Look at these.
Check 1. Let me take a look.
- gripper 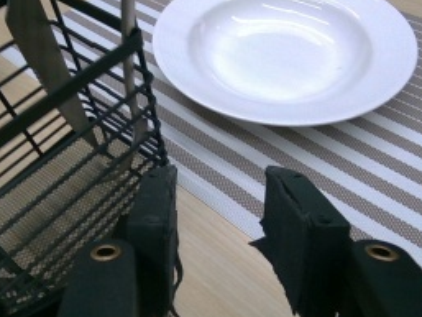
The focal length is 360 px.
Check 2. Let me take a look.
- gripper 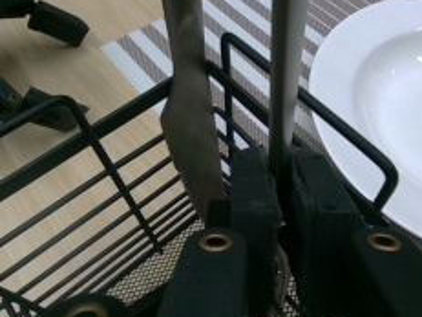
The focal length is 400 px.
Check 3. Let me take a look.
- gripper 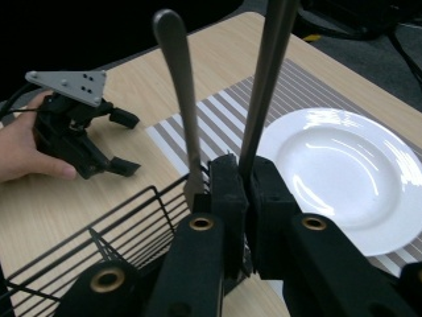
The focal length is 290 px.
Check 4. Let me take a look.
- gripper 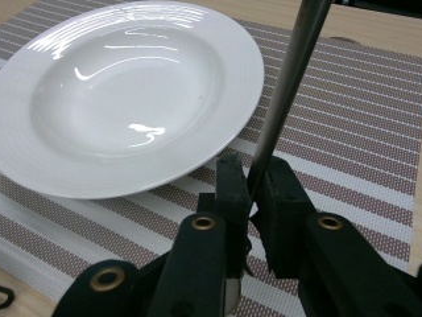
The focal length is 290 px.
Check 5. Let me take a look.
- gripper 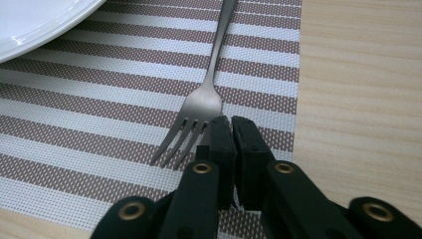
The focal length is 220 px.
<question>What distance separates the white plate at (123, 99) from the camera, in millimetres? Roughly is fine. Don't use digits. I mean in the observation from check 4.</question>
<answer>Two hundred forty-nine millimetres</answer>
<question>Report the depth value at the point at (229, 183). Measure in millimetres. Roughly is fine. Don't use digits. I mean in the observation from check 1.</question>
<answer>Two hundred fifty-four millimetres</answer>
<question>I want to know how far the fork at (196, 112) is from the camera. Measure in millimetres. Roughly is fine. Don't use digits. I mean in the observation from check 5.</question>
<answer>One hundred twenty-seven millimetres</answer>
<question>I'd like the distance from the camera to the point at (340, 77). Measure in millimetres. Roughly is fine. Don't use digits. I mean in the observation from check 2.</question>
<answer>Two hundred fifty-seven millimetres</answer>
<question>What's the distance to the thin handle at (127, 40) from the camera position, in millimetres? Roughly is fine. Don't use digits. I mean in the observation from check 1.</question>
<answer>One hundred thirty-eight millimetres</answer>
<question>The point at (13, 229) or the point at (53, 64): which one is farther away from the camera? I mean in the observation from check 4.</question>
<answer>The point at (53, 64)</answer>
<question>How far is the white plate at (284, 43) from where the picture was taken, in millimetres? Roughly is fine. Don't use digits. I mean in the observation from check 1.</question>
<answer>Three hundred thirty-nine millimetres</answer>
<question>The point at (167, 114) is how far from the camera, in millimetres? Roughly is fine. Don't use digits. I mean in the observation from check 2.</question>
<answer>One hundred thirty-two millimetres</answer>
